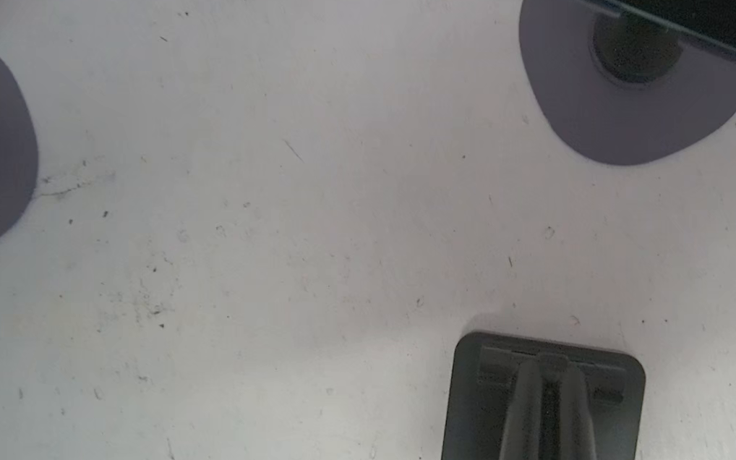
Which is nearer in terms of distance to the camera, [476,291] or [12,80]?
[476,291]

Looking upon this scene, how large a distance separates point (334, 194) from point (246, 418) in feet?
0.30

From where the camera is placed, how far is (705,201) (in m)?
0.16

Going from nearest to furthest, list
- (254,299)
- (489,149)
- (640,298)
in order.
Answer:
(640,298), (489,149), (254,299)

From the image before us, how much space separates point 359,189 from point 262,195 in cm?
4.0

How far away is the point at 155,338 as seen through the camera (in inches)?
8.55

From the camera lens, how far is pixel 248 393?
201 mm

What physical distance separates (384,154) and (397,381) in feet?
0.27

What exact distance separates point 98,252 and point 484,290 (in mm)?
161

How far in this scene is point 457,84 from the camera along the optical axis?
19.1 centimetres

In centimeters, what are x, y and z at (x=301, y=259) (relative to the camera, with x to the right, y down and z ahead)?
(-2.4, 1.3, 20.2)

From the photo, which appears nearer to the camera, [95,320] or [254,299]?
[254,299]

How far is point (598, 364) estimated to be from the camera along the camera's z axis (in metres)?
0.15

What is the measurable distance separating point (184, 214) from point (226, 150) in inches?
1.18

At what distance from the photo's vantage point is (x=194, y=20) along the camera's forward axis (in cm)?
22.9

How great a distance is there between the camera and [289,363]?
198mm

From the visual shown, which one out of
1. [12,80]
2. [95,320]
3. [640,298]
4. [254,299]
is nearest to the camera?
[640,298]

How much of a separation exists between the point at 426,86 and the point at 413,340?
0.09 metres

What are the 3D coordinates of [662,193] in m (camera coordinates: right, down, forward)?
(0.107, -0.014, 0.162)

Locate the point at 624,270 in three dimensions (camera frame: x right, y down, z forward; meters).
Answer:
(0.094, 0.013, 0.162)

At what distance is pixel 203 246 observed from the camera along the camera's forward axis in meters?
0.21

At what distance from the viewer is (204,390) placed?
8.17 inches

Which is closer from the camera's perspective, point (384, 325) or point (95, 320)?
point (384, 325)
